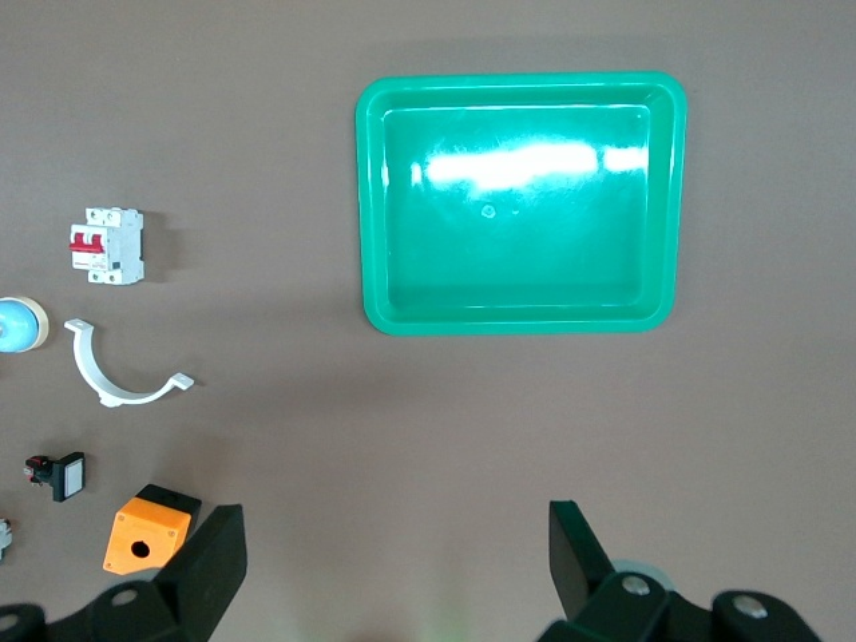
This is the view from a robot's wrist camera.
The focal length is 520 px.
The green tray at 522,194 is how far from the camera?
22 inches
Please work out how wide the green tray at 522,194 is.
13 inches
